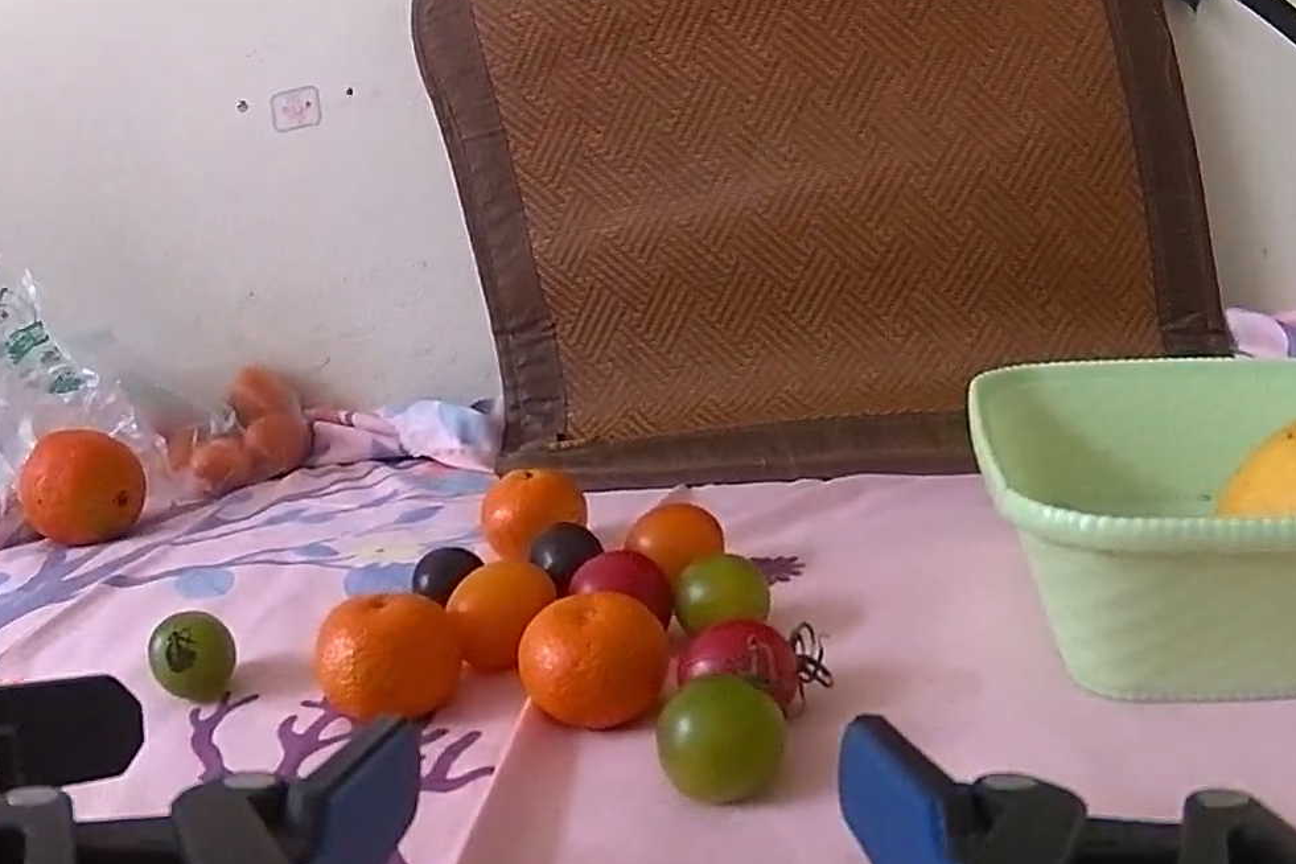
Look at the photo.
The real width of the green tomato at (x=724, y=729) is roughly 1 inch.
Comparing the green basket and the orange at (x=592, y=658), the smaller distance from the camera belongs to the green basket.
